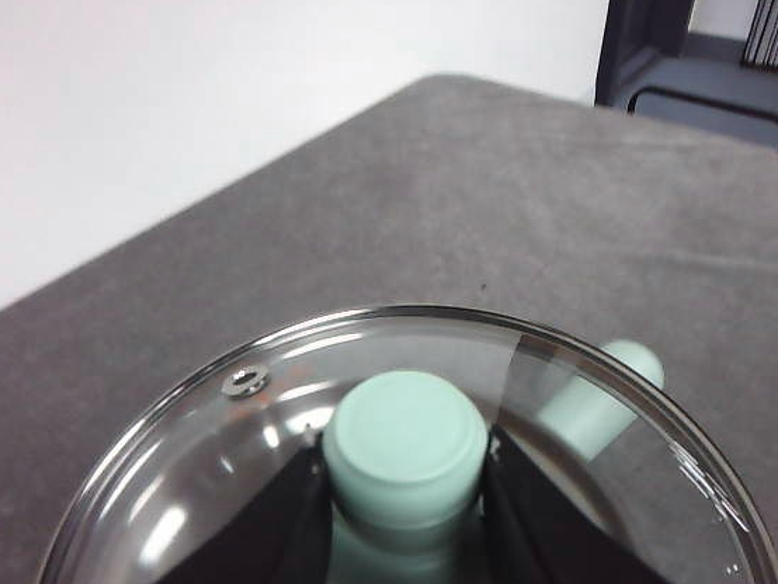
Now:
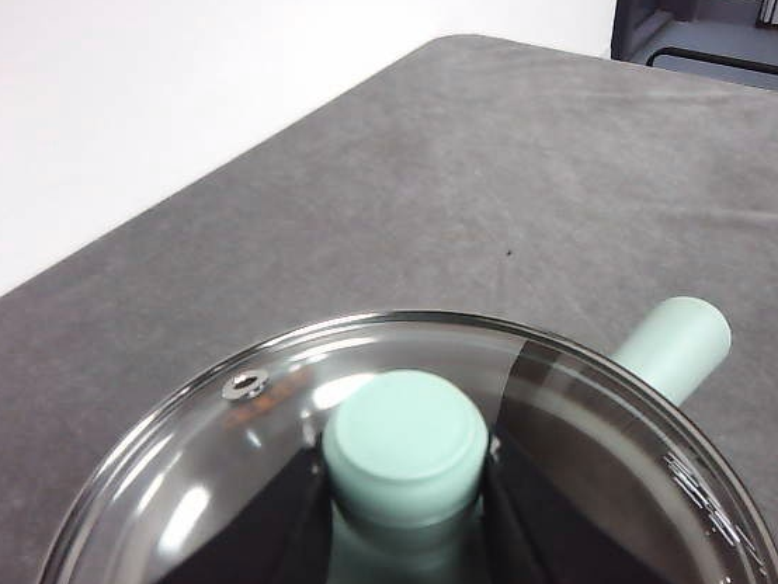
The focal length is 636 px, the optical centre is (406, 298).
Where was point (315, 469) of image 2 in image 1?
on the gripper
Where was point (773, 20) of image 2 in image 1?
[756, 60]
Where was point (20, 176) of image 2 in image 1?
[21, 198]
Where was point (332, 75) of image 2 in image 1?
[323, 108]
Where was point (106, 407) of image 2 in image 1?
[94, 422]
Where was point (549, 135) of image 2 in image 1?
[527, 175]
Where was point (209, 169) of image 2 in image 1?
[202, 194]
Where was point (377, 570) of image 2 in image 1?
moved
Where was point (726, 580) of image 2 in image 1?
out of view
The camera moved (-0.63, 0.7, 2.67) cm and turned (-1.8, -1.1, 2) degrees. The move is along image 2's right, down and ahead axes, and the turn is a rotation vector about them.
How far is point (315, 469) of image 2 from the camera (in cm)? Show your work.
Same point in image 1: it moves with the camera, so can't triangulate
Depth by eye ≈ 10.2 cm
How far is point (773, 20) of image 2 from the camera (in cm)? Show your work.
Same point in image 1: (756, 60)
Lens distortion: small
Corrected for the turn = (756, 60) rotated by (1.8, 1.1, -2) degrees = (768, 22)
Shift in x = 768 - 773 = -5 px, too small to triangulate
Depth by eye ≈ 280.9 cm
